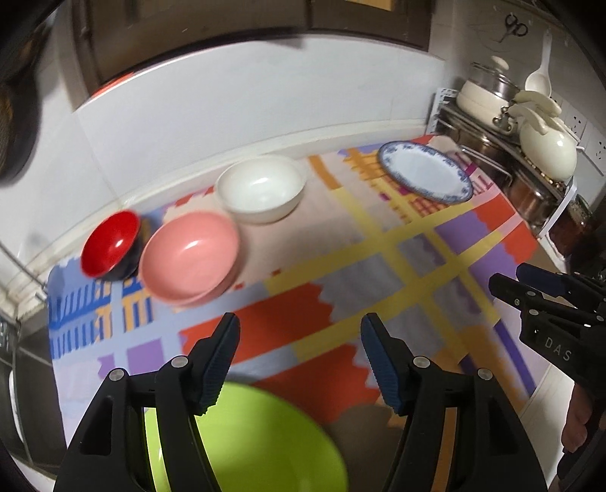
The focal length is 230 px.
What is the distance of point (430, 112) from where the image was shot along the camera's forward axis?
1.437 feet

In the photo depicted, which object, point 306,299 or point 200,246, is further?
point 200,246

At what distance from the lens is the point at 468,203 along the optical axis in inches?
13.66

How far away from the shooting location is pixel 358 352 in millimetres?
217

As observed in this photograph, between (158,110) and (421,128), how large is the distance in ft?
1.824

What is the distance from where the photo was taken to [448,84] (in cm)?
37.4

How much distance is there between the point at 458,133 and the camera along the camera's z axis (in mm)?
374

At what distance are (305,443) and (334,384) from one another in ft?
0.216

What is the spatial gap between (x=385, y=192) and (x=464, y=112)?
0.312m

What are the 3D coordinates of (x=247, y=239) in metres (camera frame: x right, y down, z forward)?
(-0.071, -0.024, 0.304)

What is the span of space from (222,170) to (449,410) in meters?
0.454

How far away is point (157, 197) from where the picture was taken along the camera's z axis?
1.058 ft

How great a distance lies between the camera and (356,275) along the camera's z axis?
0.269 m

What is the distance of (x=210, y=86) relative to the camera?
0.801ft

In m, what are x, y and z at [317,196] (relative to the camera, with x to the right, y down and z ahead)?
(0.027, -0.094, 0.349)

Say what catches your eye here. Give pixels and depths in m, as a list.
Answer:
- white bowl (261, 189): 0.349 m
- white tiled wall (227, 113): 0.289 m
- red bowl (110, 244): 0.268 m
- patterned mat (341, 273): 0.272 m
- pink bowl (189, 257): 0.269 m
- lime green plate (261, 439): 0.162 m

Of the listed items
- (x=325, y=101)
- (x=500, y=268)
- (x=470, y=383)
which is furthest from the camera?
(x=325, y=101)

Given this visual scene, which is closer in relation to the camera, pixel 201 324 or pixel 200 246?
pixel 201 324
